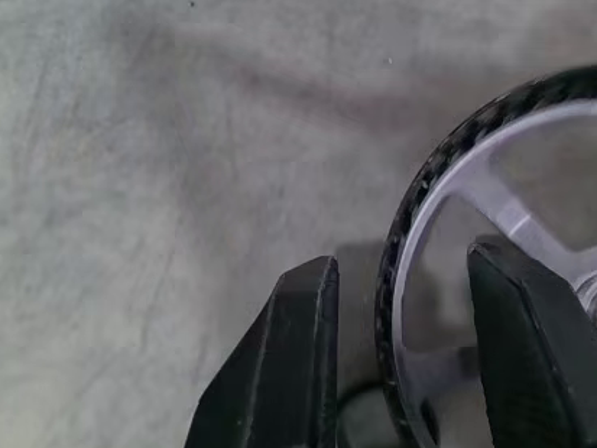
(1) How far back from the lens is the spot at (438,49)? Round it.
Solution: 13 centimeters
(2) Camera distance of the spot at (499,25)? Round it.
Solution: 13 centimeters
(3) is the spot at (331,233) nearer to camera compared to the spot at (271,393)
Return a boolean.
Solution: false
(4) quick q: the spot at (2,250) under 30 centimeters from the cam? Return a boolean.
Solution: true
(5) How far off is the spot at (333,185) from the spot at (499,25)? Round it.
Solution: 6 centimeters
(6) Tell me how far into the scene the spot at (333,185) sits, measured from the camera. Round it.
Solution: 13 centimeters
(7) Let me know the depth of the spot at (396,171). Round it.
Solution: 13 centimeters
